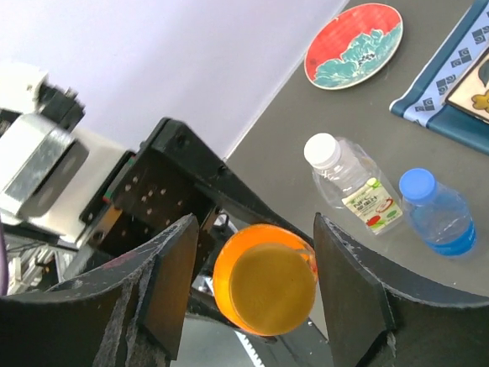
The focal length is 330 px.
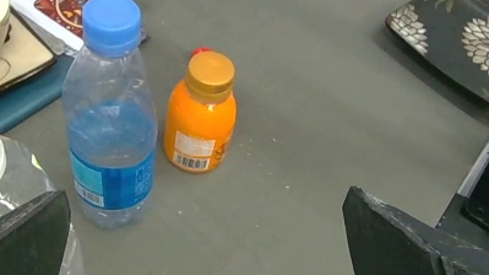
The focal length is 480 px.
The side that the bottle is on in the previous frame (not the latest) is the right.
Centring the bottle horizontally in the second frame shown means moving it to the right.
